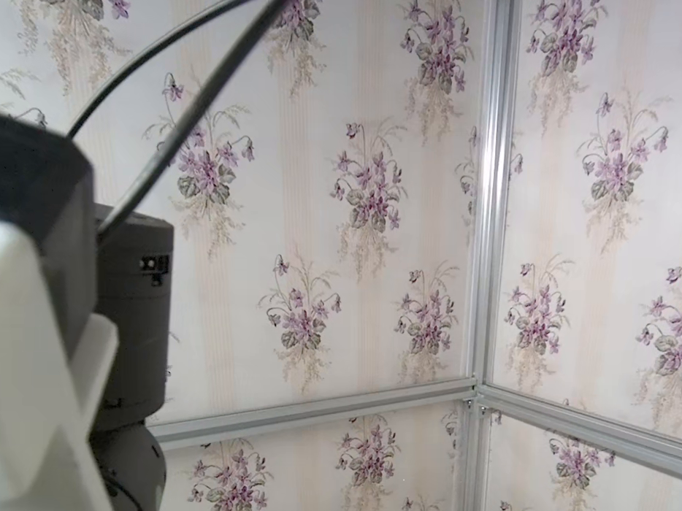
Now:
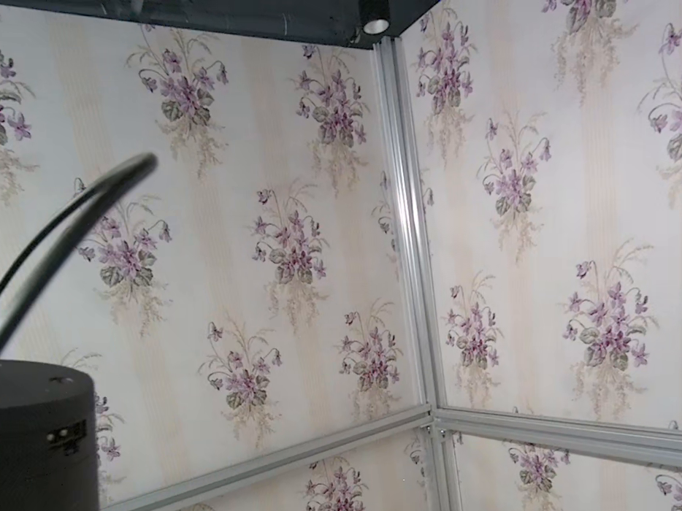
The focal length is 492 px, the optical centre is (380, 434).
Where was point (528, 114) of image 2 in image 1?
[650, 97]
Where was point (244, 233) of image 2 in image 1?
[326, 166]
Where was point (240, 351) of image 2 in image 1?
[302, 290]
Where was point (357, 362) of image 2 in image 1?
[413, 323]
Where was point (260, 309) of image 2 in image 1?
[329, 250]
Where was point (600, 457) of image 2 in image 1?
[648, 466]
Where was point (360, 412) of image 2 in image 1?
[406, 374]
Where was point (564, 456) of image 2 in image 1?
[609, 458]
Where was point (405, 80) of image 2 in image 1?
[517, 31]
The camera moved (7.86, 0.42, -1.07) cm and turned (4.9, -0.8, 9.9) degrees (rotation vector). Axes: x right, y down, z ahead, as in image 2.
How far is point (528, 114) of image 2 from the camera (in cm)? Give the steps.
Same point in image 1: (650, 97)
Lens distortion: small, but non-square pixels can throw off triangulation
Depth ~ 63.1 cm
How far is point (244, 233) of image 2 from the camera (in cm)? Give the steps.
Same point in image 1: (326, 166)
Lens distortion: small, but non-square pixels can throw off triangulation
Depth ~ 69.9 cm
